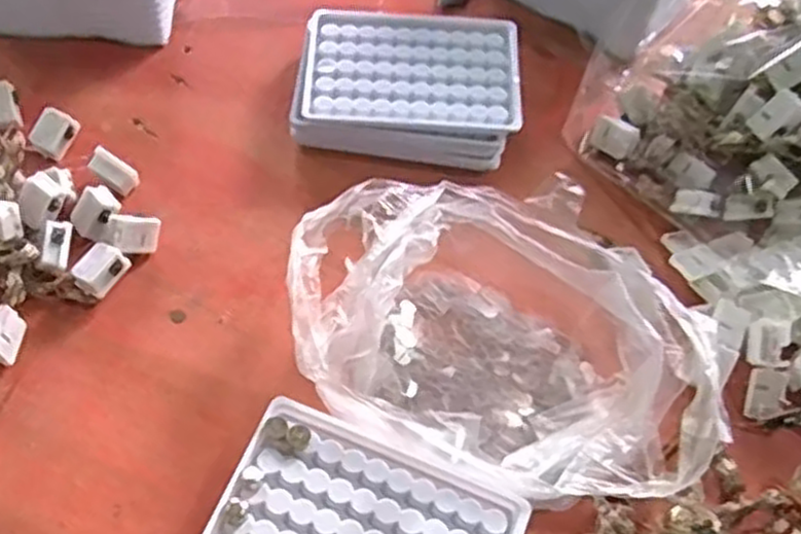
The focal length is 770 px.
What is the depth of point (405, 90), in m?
0.470
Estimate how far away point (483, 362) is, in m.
0.362
